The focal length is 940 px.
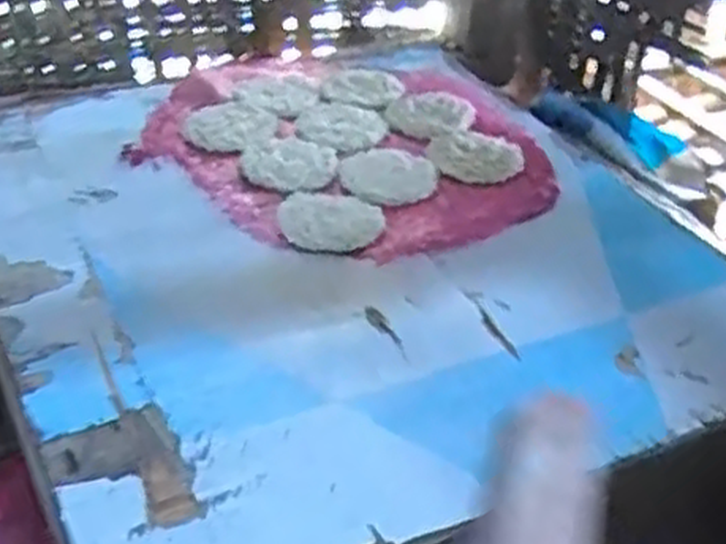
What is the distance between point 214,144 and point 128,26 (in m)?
0.384

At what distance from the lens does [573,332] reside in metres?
0.645

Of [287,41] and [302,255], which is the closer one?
[302,255]

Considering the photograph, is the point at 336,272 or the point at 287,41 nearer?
the point at 336,272

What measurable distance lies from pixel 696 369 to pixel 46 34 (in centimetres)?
82.1

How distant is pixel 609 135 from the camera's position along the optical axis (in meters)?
1.158

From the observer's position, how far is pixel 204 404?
1.864 ft

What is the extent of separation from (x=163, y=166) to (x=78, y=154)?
0.073 meters

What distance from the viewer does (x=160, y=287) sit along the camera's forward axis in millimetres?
664

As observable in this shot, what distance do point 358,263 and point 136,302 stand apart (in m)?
0.162

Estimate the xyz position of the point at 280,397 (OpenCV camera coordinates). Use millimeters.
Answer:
(-50, 76, 574)

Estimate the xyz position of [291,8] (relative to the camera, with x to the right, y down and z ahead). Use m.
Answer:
(-0.089, -0.331, 1.187)

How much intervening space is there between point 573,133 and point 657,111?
117 millimetres

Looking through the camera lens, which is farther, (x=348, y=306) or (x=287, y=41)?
(x=287, y=41)

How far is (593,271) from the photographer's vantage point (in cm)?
69.7

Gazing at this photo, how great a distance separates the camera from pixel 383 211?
0.757 meters

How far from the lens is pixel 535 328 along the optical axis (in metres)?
0.645

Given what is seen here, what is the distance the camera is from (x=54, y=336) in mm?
605

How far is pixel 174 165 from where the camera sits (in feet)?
2.595

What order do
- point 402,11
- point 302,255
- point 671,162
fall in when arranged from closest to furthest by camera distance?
point 302,255
point 671,162
point 402,11

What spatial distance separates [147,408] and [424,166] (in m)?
0.348

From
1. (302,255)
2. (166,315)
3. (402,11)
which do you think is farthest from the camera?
(402,11)

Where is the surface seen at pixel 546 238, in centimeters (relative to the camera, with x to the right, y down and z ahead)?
(14.3, -2.7, 73.2)
